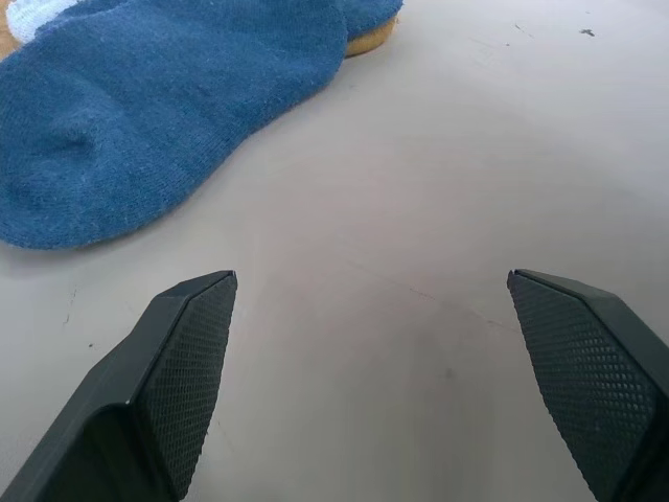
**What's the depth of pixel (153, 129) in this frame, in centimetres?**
15.3

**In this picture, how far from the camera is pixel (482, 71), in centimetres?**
19.8

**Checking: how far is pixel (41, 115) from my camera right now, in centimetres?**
14.3

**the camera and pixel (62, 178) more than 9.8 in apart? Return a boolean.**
false

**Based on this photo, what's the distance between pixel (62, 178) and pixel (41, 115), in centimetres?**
2.7

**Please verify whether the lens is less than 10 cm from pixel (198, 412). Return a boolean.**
true

